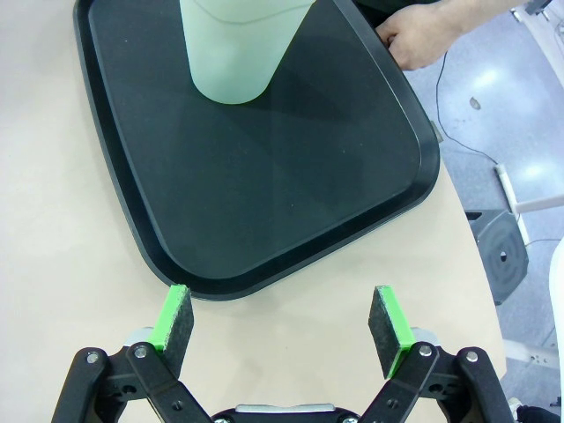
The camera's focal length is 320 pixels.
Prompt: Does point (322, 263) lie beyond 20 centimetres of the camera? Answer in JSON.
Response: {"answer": true}

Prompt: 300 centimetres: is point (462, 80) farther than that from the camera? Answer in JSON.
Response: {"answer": false}

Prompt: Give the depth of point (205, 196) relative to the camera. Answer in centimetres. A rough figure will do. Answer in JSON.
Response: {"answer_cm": 23}

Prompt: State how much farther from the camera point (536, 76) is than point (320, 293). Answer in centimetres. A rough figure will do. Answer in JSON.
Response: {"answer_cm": 130}

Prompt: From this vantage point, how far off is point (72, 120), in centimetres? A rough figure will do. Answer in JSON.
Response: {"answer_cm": 22}

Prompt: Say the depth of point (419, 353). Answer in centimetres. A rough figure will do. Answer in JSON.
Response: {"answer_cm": 9}

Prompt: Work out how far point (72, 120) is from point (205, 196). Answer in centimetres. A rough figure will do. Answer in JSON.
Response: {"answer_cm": 14}

